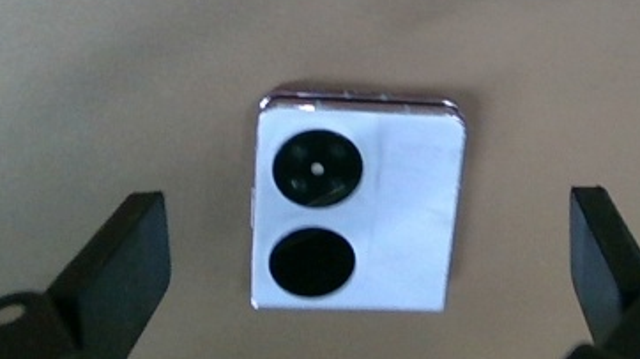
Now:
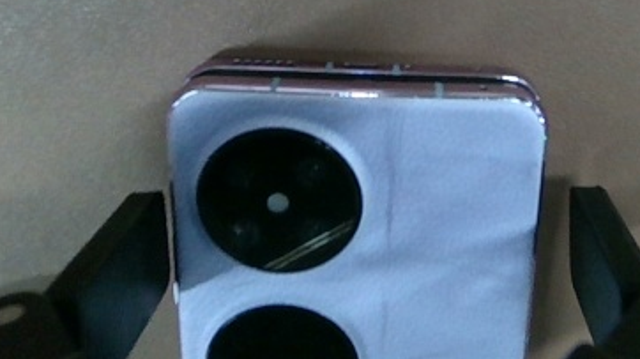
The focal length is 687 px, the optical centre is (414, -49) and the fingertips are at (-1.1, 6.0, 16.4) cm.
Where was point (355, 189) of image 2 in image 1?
[359, 162]
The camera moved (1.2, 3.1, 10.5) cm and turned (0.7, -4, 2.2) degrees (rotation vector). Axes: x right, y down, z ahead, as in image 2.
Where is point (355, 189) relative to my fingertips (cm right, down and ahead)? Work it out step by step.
Same point in image 1: (359, 162)
Lens distortion: small
Without the rotation = (359, 162) rotated by (-0.7, 4, -2.2) degrees = (415, 172)
Parallax in x = 415 - 355 = 60 px
Pixels from centre = 415 - 414 = 1 px
Depth = (focal length × move right - pixels from centre × move ahead) / parallax = (687 × 1.2 - 1 × 10.5) / 60 = (824.4 - 10.5) / 60 = 813.9 / 60 = 13.6 cm
Right of the camera = (x - centre x) × depth / focal length = (355 - 414) × 13.6 / 687 = -1.2 cm
Down from the camera = (y - centre y) × depth / focal length = (189 - (-49)) × 13.6 / 687 = 4.7 cm
Offset = (right, down, depth) - fingertips = (-1.2, 4.7, 13.6) - (-1.1, 6.0, 16.4) = (-0.1, -1.3, -2.8) cm
Would the fingertips close on that exact spot? maybe
